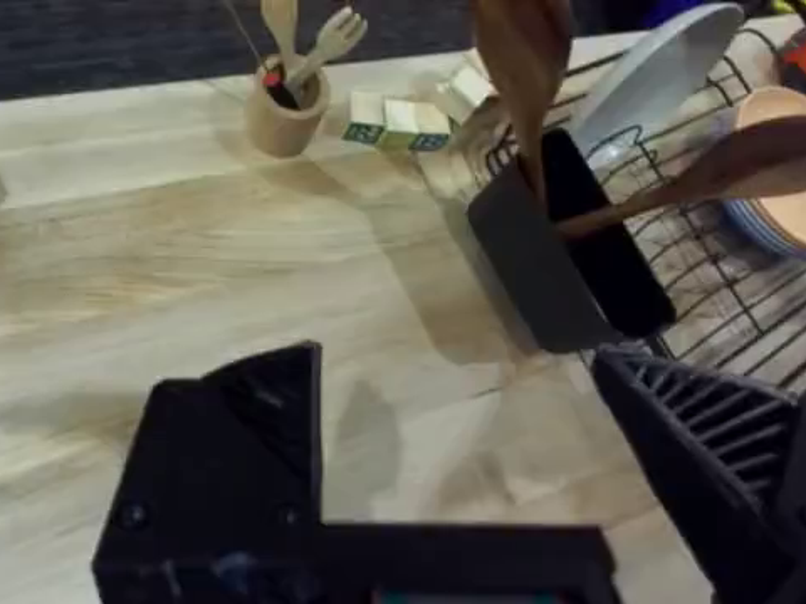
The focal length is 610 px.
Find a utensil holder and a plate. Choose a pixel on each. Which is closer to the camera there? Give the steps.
Utensil holder: at (586, 292), depth ≈ 40.9 cm
Plate: at (657, 76), depth ≈ 52.5 cm
Comparison: 40.9 < 52.5
Closer: utensil holder
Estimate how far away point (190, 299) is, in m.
0.461
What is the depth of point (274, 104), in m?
0.461
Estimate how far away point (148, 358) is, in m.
0.442
